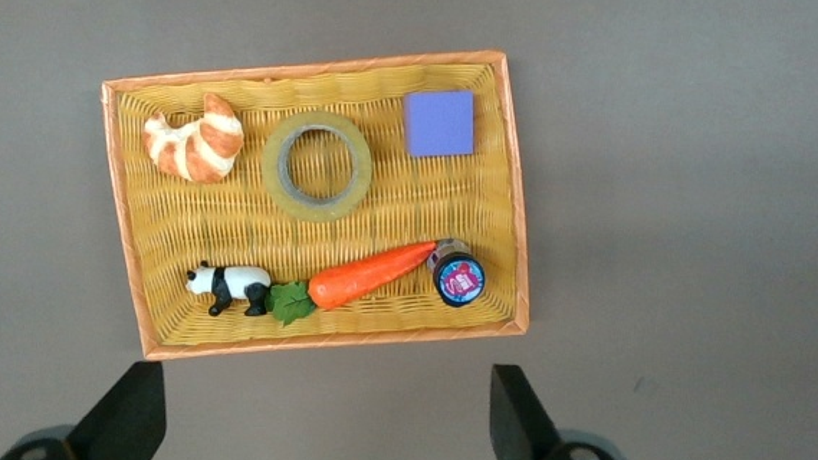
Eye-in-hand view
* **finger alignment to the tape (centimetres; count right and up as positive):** [-4.5, 0.5]
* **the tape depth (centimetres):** 56.4
